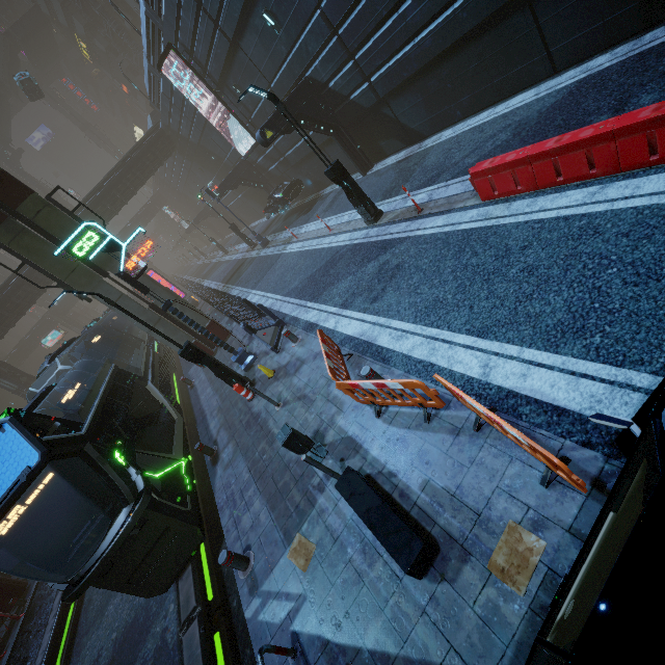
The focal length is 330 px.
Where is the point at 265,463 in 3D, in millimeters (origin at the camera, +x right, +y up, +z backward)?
(-1584, -3107, -7859)

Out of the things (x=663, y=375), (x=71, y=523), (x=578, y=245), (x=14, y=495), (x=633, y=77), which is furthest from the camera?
(x=71, y=523)

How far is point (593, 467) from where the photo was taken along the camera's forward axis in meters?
3.58

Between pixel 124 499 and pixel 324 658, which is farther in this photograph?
pixel 124 499

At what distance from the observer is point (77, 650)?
1082 centimetres

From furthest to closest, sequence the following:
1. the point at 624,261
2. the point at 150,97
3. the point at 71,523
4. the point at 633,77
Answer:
the point at 150,97 > the point at 71,523 > the point at 633,77 > the point at 624,261

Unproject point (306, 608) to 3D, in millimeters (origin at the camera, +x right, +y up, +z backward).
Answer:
(-392, -4080, -4918)

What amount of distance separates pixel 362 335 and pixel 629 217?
531 cm

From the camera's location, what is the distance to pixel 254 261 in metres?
24.2

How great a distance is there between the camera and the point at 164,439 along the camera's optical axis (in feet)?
35.2

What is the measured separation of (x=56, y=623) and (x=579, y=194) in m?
19.7

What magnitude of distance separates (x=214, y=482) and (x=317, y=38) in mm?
16185

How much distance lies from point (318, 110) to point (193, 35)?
28.6ft

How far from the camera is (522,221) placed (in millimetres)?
6727

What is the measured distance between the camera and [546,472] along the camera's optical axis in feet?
12.3

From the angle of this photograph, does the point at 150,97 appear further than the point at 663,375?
Yes

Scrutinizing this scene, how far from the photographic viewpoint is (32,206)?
40.7ft

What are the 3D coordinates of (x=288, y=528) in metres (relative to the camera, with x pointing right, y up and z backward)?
(-0.81, -3.61, -6.12)

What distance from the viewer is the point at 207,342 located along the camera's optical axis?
652 inches

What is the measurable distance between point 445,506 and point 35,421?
8756mm

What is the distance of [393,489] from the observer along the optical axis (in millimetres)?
5098

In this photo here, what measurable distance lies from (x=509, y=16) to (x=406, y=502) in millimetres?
12333

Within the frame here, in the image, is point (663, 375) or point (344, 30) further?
point (344, 30)
